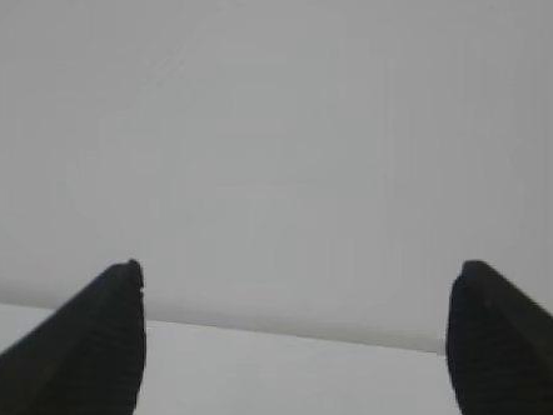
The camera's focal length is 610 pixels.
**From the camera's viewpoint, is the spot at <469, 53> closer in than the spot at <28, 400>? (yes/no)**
No

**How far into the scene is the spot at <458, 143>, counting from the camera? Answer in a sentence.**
From the lens, the spot at <458, 143> is about 417 millimeters away.

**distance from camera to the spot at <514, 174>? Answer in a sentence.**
The depth of the spot at <514, 174> is 422 millimeters.

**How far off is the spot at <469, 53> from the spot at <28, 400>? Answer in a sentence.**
The Euclidean distance from the spot at <28, 400> to the spot at <469, 53> measures 368 millimeters.

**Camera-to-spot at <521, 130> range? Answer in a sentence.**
Looking through the camera, the spot at <521, 130> is about 406 millimeters away.

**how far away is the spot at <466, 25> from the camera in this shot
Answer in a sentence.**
The spot at <466, 25> appears at a camera distance of 379 millimeters.

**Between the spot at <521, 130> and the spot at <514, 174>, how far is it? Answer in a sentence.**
The direct distance between the spot at <514, 174> and the spot at <521, 130> works out to 33 millimeters.

